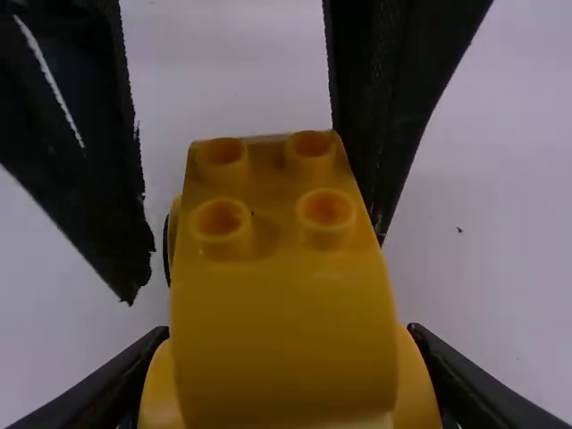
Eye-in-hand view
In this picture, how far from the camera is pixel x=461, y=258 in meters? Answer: 0.125
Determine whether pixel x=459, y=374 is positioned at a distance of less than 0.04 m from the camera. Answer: No.
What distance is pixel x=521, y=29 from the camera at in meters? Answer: 0.264
